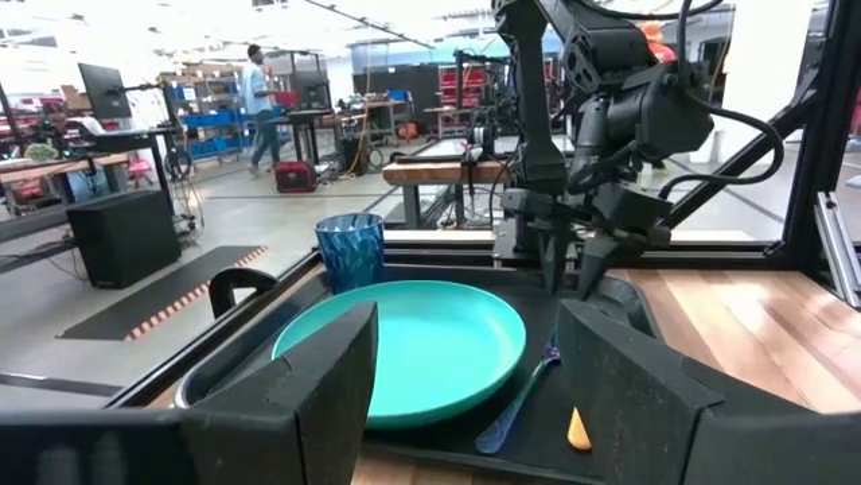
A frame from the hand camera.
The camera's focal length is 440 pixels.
the dark-blue cup at (x=351, y=231) sideways distance from gripper (centimeters) = left 11.1
the fork at (x=491, y=438) lateral offset from jaws (centimeters) = right 3.6
distance camera to the plate at (x=452, y=332) (centimeters) = 50.5
forward gripper travel left to the dark-blue cup at (x=351, y=231) (centimeters) = 40.7
jaw tips to the fork at (x=491, y=438) forward along the approach axis (centimeters) = 18.2
